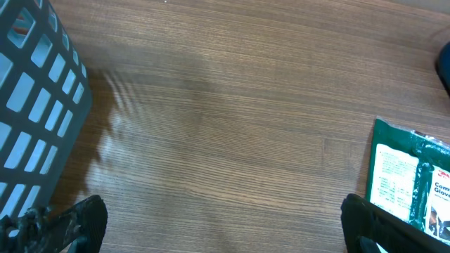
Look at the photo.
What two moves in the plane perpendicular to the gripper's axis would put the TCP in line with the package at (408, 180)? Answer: Move the gripper 23.9 cm right and 11.9 cm down.
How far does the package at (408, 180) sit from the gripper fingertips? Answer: My estimate: 31.3 cm.
